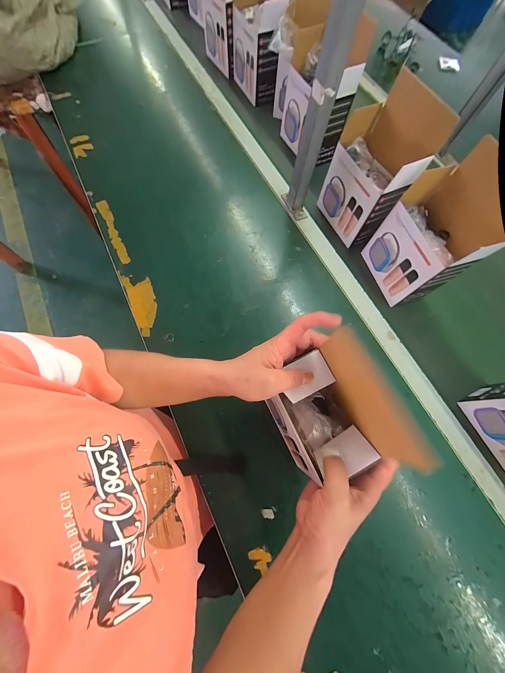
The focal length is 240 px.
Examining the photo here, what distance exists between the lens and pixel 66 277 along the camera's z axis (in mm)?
1309

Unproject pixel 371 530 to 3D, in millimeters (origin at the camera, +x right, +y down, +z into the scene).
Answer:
(185, 301, 380)

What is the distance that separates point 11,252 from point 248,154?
1.329 metres

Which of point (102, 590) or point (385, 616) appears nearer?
point (102, 590)

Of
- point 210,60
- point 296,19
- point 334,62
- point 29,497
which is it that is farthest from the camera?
point 210,60

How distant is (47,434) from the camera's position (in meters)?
0.192

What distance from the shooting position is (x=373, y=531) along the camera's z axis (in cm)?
37.9

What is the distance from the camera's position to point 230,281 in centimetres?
50.3

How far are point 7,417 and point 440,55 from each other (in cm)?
145.7

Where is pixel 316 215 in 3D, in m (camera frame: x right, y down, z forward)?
(0.153, -0.291, 0.585)

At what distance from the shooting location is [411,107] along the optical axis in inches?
14.25

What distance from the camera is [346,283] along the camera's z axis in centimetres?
52.0

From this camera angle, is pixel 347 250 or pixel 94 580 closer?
pixel 94 580

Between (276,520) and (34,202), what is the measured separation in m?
1.986

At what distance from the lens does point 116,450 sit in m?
0.234

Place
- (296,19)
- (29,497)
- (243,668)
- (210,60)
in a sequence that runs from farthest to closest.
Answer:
(210,60) > (296,19) > (243,668) > (29,497)

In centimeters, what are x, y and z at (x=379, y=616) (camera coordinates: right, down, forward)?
(18.1, 39.8, 34.6)

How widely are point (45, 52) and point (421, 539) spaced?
1404 millimetres

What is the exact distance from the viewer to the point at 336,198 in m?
0.522

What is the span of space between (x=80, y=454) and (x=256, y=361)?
0.185 meters

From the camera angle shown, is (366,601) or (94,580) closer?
(94,580)

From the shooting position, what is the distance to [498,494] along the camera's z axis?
1.315 ft

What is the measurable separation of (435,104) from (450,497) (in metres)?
0.588
